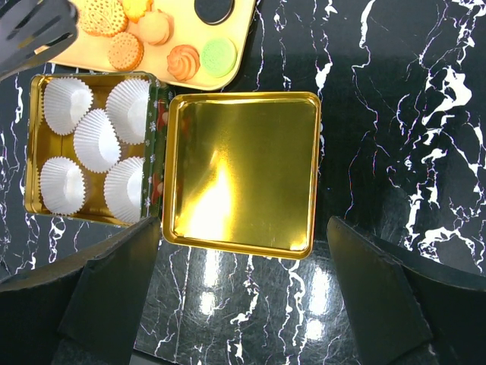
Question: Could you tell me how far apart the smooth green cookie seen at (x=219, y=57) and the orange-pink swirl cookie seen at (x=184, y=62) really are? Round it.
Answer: I'd say 0.04 m.

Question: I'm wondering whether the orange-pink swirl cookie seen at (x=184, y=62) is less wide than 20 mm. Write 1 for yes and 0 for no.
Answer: 0

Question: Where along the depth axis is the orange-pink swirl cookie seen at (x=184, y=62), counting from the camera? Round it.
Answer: The orange-pink swirl cookie seen at (x=184, y=62) sits about 0.34 m away.

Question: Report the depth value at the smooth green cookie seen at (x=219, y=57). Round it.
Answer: It's roughly 0.33 m from the lens.

